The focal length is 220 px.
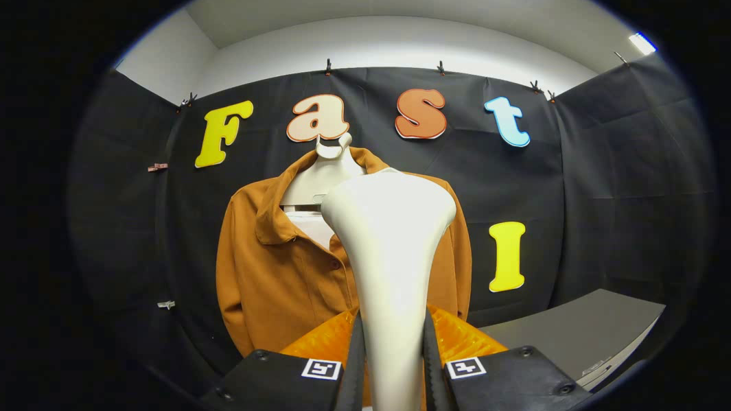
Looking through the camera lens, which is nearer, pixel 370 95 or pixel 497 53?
pixel 370 95

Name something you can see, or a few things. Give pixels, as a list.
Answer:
- steamer (390, 228)
- dark booth wall (602, 180)

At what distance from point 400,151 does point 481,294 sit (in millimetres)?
717

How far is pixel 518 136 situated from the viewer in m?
0.780

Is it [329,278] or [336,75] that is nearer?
[329,278]

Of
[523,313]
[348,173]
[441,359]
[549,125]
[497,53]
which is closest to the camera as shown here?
[441,359]

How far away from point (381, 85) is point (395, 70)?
141mm

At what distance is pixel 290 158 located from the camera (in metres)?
0.760

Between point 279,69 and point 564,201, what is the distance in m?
1.626

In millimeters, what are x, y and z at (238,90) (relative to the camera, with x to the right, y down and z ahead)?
(-627, -620, 805)

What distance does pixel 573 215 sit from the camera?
742 millimetres

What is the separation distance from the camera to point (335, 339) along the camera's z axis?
0.093m

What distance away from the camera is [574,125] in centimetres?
70.7

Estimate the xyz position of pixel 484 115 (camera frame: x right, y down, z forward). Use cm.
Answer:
(50.0, -45.6, 80.4)

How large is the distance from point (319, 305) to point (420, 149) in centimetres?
71.2

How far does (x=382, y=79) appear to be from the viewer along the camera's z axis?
2.707 feet

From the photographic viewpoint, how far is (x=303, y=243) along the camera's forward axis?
31.0 centimetres

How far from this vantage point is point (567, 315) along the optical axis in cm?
32.0
